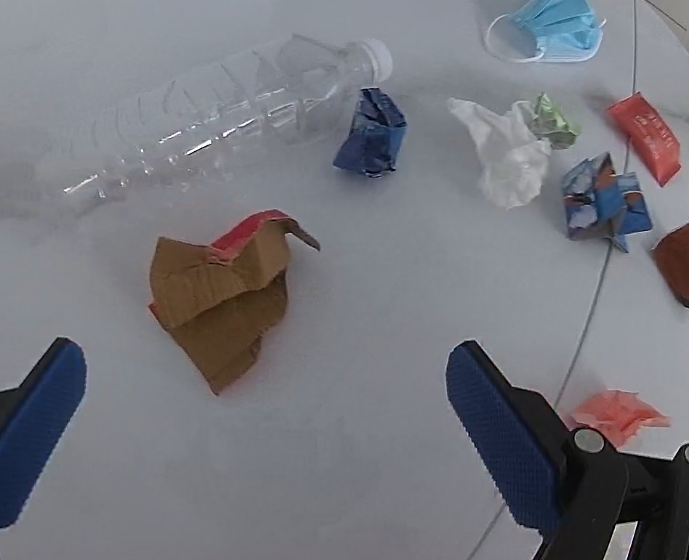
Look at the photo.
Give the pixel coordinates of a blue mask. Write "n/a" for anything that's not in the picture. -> (557, 19)
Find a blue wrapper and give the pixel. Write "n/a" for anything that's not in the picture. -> (372, 136)
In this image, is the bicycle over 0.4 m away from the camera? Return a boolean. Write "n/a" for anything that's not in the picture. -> n/a
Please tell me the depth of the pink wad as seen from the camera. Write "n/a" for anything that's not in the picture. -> 0.219 m
